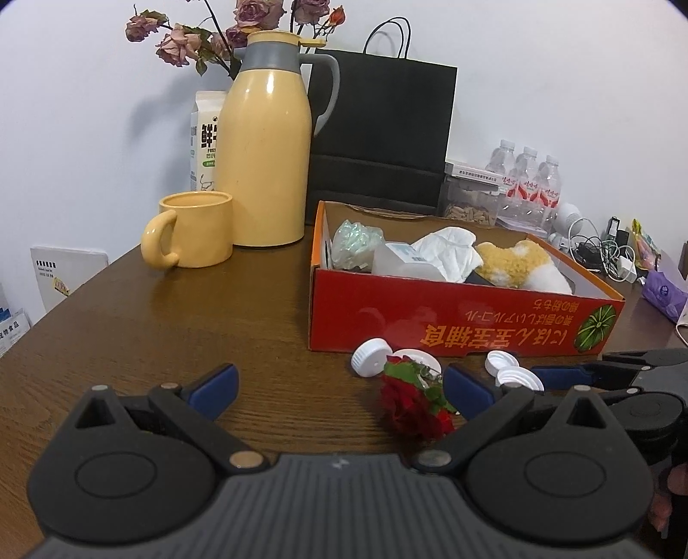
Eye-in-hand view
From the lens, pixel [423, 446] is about 17 cm away.
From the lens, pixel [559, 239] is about 64 cm away.
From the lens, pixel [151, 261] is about 30 cm away.
